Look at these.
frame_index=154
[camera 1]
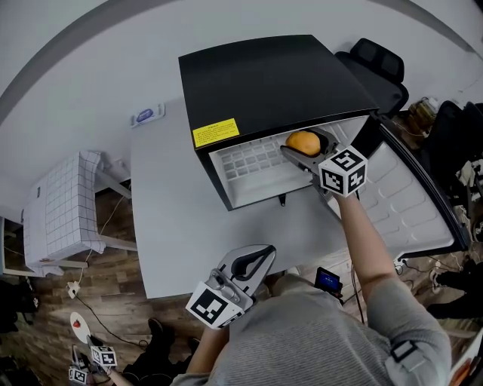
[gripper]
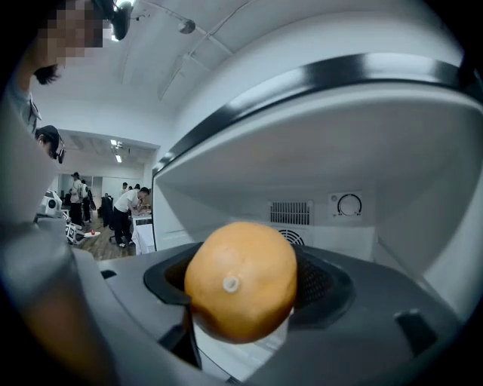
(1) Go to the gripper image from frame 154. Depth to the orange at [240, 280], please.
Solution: Looks like 64 mm.
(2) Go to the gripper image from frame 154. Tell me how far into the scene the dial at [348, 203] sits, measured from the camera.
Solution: Looks like 165 mm.
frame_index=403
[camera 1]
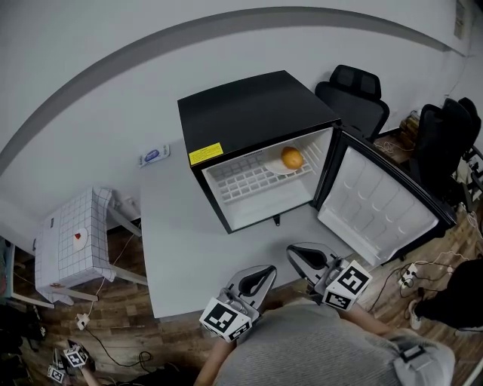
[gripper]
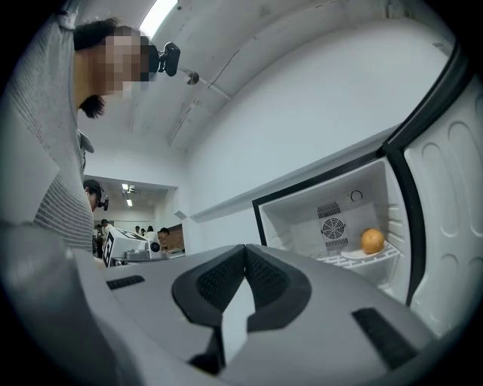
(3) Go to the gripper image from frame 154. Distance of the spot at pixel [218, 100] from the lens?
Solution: The depth is 1100 mm.
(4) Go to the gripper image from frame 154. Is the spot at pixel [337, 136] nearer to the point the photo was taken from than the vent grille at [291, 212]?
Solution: yes
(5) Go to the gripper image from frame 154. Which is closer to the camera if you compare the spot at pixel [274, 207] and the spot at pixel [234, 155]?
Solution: I'd say the spot at pixel [234, 155].
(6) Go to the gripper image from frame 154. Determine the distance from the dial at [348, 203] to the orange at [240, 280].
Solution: Somewhere around 223 mm.
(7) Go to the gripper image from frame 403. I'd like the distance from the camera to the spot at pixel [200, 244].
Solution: It's roughly 1968 mm from the lens.
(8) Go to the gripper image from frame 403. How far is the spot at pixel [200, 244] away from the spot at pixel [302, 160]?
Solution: About 2127 mm, straight-line.
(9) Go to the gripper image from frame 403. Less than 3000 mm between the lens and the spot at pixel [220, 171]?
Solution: yes
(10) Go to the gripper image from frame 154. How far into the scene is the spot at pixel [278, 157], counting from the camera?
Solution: Approximately 82 mm.
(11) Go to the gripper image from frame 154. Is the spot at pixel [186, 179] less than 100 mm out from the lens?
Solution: no
